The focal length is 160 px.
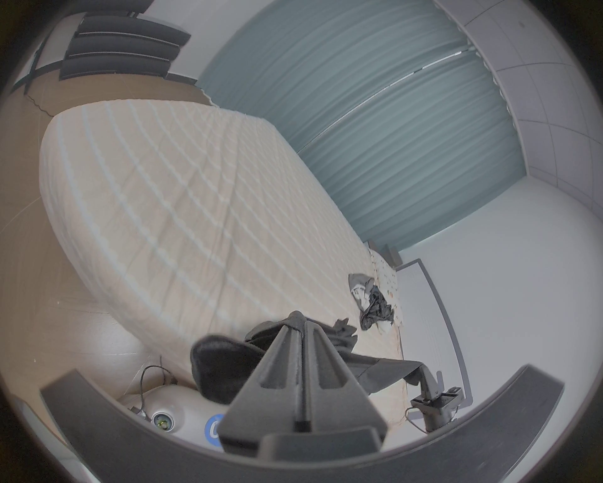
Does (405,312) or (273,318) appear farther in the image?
(405,312)

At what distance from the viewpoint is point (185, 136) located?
391 mm

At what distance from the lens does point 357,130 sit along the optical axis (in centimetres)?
135.2

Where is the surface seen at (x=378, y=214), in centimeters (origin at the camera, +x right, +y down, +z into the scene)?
(90.4, -30.2, 176.6)

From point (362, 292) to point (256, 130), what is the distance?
1.125 meters

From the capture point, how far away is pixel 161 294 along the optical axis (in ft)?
0.703

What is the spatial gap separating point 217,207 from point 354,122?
1581mm

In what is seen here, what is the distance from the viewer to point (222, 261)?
0.340m

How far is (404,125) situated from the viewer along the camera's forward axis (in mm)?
1203

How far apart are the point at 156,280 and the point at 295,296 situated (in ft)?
1.170

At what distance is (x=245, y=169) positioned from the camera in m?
0.582

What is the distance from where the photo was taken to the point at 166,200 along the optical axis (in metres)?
0.286

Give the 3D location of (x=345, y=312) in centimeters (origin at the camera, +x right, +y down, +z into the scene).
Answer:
(19.8, 31.1, 66.5)

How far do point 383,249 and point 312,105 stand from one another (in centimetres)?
187.5

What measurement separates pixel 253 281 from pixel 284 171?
27.32 inches

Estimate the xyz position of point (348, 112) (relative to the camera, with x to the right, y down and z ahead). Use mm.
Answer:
(460, -1227, 1278)

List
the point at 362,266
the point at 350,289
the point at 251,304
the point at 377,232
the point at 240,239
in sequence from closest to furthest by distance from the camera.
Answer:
1. the point at 251,304
2. the point at 240,239
3. the point at 350,289
4. the point at 362,266
5. the point at 377,232

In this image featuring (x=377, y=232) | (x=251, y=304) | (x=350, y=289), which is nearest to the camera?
(x=251, y=304)

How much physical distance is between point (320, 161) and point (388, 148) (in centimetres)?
70.8

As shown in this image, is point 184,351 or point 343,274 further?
point 343,274

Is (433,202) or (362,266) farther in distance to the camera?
(433,202)

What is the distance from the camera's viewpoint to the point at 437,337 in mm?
883

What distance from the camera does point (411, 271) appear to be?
1.539 m
